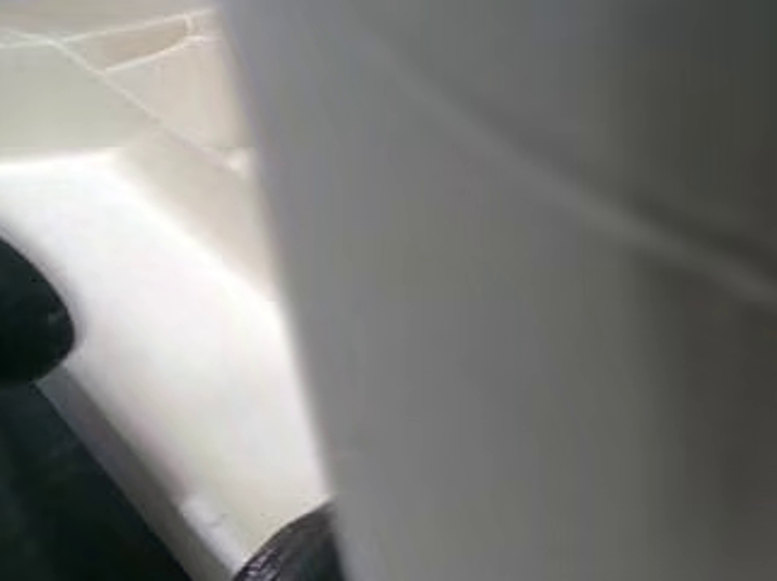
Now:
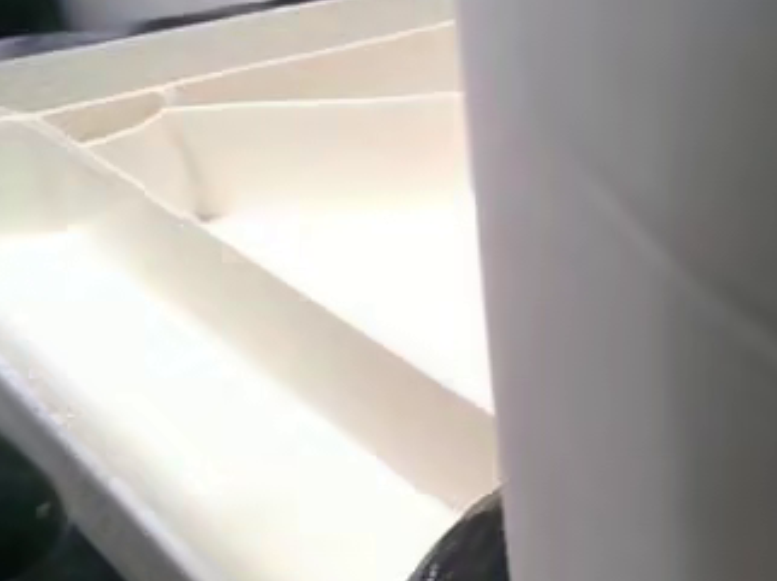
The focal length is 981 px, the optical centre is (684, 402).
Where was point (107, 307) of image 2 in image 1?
[125, 224]
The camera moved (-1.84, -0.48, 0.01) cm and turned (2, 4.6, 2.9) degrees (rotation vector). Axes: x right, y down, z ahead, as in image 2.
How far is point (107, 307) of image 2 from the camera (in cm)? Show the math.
In image 1: (125, 224)
Lens distortion: small
Without the rotation = (125, 224) rotated by (-2, -4.6, -2.9) degrees = (11, 283)
Parallax in x = 11 − 107 = -96 px
Pixels from centre = 11 − 684 = -673 px
Depth = (focal length × move right − pixels from centre × move ahead) / parallax = (981 × (-1.84) − (-673) × 0.01) / (-96) = (-1805.04 − (-6.73)) / (-96) = -1798.31 / (-96) = 18.7 cm
